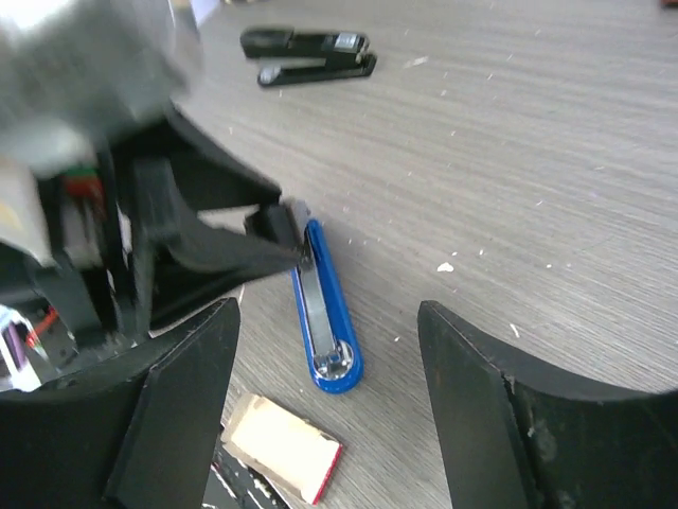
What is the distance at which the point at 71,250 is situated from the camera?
0.324 feet

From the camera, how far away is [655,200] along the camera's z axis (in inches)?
10.59

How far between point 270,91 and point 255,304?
0.280 metres

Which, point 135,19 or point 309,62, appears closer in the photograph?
point 135,19

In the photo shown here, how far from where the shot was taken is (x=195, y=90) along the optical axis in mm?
566

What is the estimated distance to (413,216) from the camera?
0.334 meters

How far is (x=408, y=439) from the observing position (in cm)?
25.6

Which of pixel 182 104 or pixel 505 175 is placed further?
pixel 182 104

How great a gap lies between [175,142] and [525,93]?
0.312 m

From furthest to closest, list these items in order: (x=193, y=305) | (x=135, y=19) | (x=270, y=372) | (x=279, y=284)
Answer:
(x=279, y=284) → (x=270, y=372) → (x=193, y=305) → (x=135, y=19)

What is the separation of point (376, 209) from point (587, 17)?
0.257m

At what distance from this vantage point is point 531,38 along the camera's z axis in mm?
380

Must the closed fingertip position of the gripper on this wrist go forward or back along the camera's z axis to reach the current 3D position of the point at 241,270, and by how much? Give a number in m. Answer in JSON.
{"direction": "forward", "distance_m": 0.035}

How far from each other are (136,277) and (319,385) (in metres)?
0.178

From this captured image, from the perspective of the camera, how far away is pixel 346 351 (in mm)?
282

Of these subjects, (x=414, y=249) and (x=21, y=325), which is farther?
(x=21, y=325)

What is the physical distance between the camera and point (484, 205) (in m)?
0.314

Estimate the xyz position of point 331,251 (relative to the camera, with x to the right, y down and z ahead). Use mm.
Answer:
(-2, -6, 348)

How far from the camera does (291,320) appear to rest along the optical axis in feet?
1.080

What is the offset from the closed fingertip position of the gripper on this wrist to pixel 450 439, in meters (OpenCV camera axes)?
(0.034, 0.031, -0.037)

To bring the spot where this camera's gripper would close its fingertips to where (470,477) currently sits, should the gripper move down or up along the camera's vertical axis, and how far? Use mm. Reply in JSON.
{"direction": "down", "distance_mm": 33}

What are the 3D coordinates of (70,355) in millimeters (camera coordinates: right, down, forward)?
(-249, 91, 390)

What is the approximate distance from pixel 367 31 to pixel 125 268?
0.453 m

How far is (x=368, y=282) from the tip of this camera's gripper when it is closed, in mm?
173

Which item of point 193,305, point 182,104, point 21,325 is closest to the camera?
point 193,305

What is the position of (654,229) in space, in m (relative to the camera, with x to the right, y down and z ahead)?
(0.203, -0.019, 0.261)

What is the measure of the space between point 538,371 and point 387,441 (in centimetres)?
20.0
